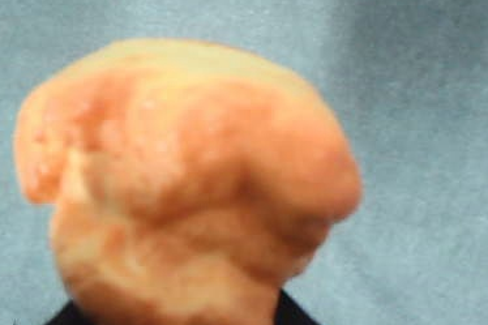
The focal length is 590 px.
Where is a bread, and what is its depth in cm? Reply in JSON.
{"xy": [187, 202], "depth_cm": 7.2}
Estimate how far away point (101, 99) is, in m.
0.079
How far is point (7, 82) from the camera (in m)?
0.283
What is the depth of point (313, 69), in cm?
25.2
